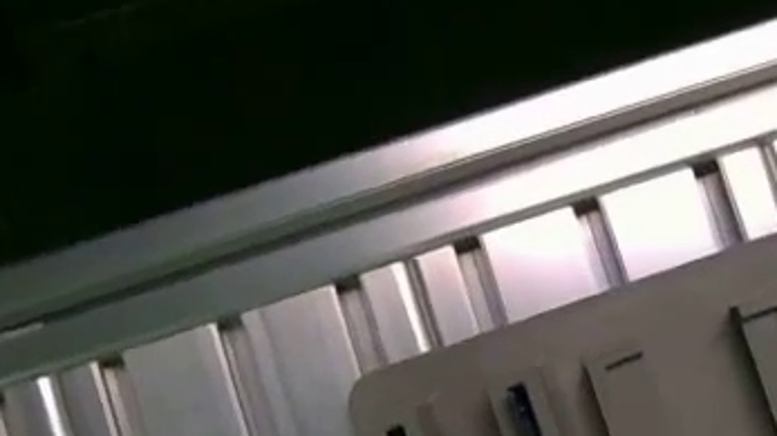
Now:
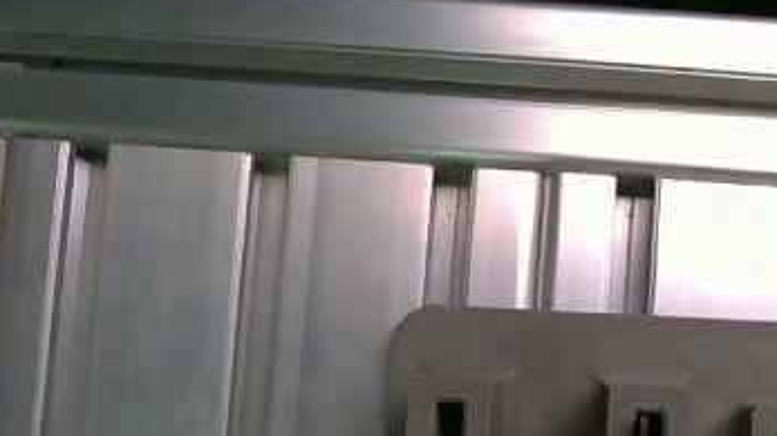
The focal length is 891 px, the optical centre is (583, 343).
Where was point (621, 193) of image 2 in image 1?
[461, 251]
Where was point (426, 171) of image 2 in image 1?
[329, 288]
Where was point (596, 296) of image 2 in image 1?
[471, 325]
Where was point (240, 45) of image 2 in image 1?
[178, 256]
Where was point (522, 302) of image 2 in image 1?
[424, 348]
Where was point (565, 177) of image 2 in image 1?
[419, 258]
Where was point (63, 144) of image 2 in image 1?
[92, 364]
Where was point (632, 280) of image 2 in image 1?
[491, 305]
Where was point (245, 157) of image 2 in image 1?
[211, 326]
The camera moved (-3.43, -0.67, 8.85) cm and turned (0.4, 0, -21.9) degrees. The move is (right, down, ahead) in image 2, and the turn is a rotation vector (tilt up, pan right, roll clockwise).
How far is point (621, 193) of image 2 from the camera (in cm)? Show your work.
Same point in image 1: (461, 251)
Lens distortion: small
Without the rotation = (461, 251) rotated by (-0.4, 0, 21.9) degrees = (503, 218)
Disparity in x = 503 - 621 = -118 px
Pixels from centre = 503 - 583 = -80 px
Depth = (focal length * move right - pixels from centre * move ahead) / disparity = (891 * (-3.43) - (-80) * 8.85) / (-118) = (-3056.13 - (-708)) / (-118) = -2348.13 / (-118) = 19.9 cm
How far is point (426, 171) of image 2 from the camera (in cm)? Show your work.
Same point in image 1: (329, 288)
Lens distortion: small
Without the rotation = (329, 288) rotated by (-0.4, 0, 21.9) degrees = (367, 203)
Disparity in x = 367 - 426 = -59 px
Pixels from centre = 367 - 583 = -216 px
Depth = (focal length * move right - pixels from centre * move ahead) / disparity = (891 * (-3.43) - (-216) * 8.85) / (-59) = (-3056.13 - (-1911.6)) / (-59) = -1144.53 / (-59) = 19.4 cm
